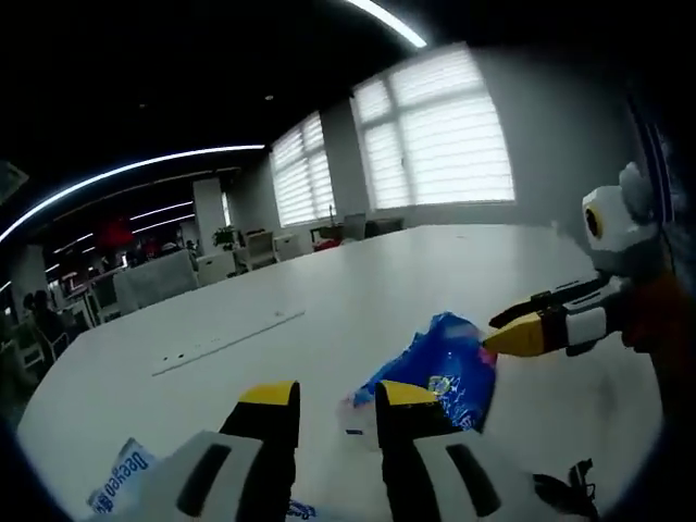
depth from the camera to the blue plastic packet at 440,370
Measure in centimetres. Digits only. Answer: 15.7
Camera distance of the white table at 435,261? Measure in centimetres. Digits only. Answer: 61.4
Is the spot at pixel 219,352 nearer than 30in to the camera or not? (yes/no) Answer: Yes.
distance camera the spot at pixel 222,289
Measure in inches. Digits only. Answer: 27.2
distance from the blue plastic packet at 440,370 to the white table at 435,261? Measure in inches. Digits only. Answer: 19.8
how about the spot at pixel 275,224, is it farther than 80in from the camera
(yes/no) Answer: Yes.
